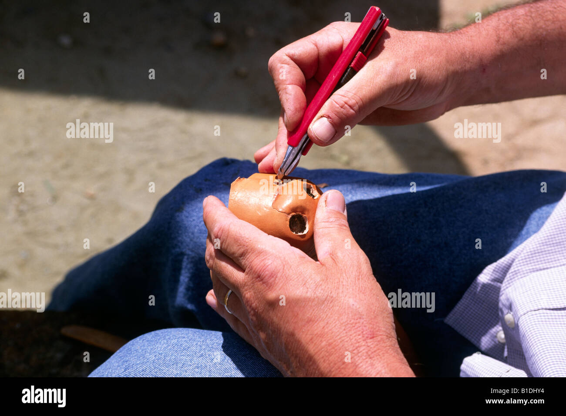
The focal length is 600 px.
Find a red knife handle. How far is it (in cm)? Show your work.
Pixel: (335, 75)
Endpoints: (291, 145), (379, 8)
Size in the image = √((379 − 291)² + (145 − 8)²) = 163 px
Actual size ≈ 11.0 cm
Depth = focal length × actual size / size in the image = 600 × 11.0 / 163 = 40.5 cm
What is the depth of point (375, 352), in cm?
33.3
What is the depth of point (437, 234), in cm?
42.0
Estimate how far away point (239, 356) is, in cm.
39.7
